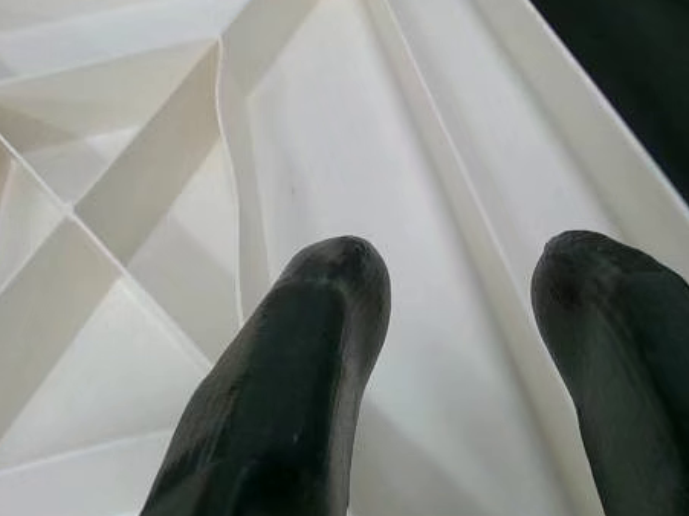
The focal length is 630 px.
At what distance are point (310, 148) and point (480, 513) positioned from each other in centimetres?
11.5

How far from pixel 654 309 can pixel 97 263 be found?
0.479 ft

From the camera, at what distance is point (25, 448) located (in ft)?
0.502

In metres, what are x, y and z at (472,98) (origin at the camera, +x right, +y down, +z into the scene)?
(0.041, -0.051, 0.194)

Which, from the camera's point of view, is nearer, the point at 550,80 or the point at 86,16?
the point at 550,80

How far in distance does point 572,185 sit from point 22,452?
0.487ft

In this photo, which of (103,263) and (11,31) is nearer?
(103,263)

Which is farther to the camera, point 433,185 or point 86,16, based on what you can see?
point 86,16

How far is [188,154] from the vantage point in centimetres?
19.7

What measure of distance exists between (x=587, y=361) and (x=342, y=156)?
0.123 meters

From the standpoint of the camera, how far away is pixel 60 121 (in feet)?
0.701

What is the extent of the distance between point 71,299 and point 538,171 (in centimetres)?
12.8

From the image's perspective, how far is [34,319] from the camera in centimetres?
16.1

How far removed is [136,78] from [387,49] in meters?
0.084

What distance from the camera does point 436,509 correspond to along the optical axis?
4.95 inches

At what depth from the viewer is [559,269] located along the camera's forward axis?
8.6cm

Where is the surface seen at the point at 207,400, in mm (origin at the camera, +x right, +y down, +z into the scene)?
(-14, 14, 67)

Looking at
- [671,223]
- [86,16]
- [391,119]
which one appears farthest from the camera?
[86,16]

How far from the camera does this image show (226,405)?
6.5 cm

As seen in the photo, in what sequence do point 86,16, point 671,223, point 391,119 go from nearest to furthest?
point 671,223 < point 391,119 < point 86,16

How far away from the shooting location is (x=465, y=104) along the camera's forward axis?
19.3cm

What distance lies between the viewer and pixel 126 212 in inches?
7.07

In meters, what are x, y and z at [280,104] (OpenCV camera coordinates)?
(-0.021, -0.051, 0.210)
